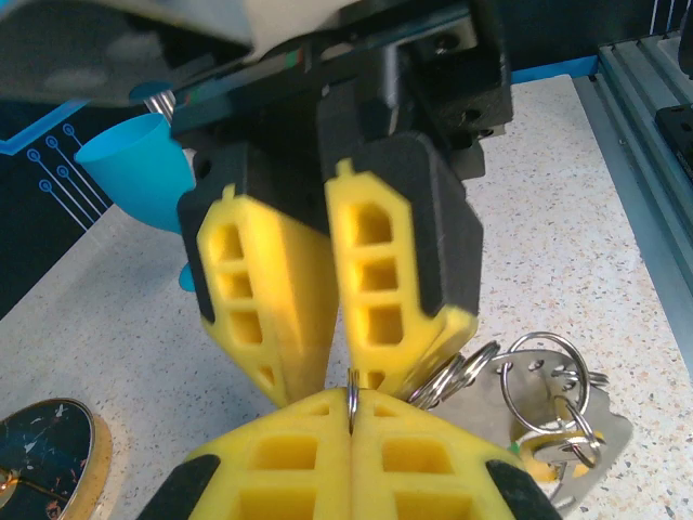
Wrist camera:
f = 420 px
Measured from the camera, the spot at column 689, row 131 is 395 mm away.
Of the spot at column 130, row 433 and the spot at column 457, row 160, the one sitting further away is the spot at column 130, row 433.
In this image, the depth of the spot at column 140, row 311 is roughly 455 mm.
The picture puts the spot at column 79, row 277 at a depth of 549 mm.
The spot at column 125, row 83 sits 95 mm from the camera.
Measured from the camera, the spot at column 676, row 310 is 281 mm away.
